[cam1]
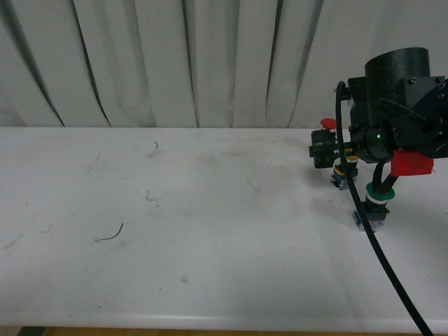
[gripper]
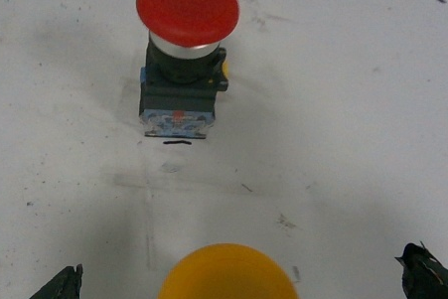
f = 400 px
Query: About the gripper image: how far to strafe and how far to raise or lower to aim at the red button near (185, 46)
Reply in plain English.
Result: 1.2 cm to the left and 3.9 cm up in the tool frame.
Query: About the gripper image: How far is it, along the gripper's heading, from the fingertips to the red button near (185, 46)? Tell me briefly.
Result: The red button near (185, 46): 7.5 cm.
